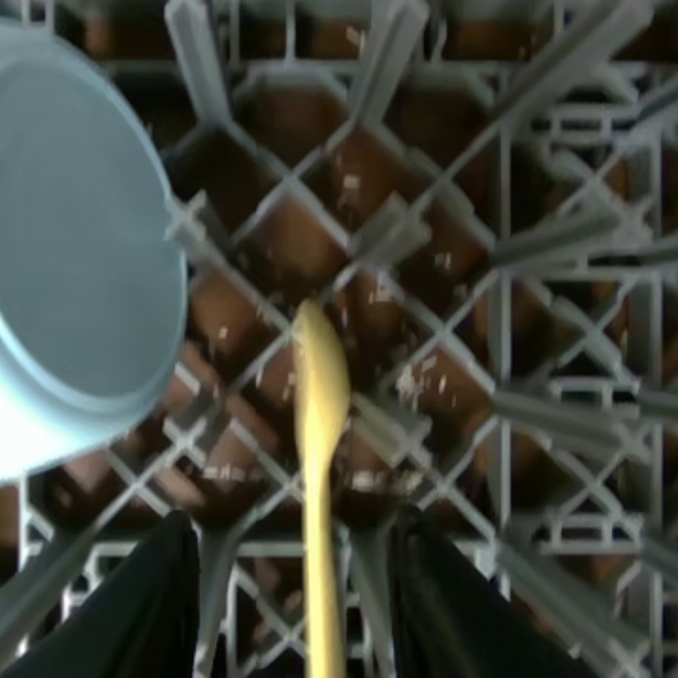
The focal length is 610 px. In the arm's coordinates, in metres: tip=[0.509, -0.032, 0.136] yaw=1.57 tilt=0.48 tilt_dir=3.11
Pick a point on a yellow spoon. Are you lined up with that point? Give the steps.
Yellow spoon: at (321, 396)
Where the gripper would land: (276, 449)
Gap right in the picture ≈ 0.013 m
Gap up in the picture ≈ 0.021 m
Picture right, in the arm's axes = (cos(yaw), sin(yaw)) = (cos(1.57), sin(1.57)) = (0.001, 1.000)
Picture up, in the arm's axes = (-sin(yaw), cos(yaw)) = (-1.000, 0.001)
Move = gap right × picture right + gap up × picture up = 0.013 × (0.001, 1.000) + 0.021 × (-1.000, 0.001) = (-0.021, 0.013) m
Target = tip + move = (0.509, -0.032) + (-0.021, 0.013) = (0.488, -0.019) m
Distance to move = √((-0.021)² + 0.013²) = 0.025 m
Lined up (within 0.02 m)? 0.025 ≥ 0.02, so no
